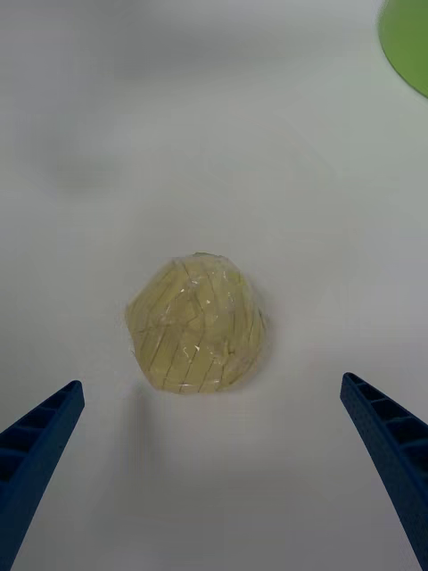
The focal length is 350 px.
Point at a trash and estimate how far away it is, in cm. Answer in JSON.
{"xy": [198, 325], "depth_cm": 14.2}
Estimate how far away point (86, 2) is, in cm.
27.7
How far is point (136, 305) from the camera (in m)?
0.16
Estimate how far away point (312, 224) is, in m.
0.22
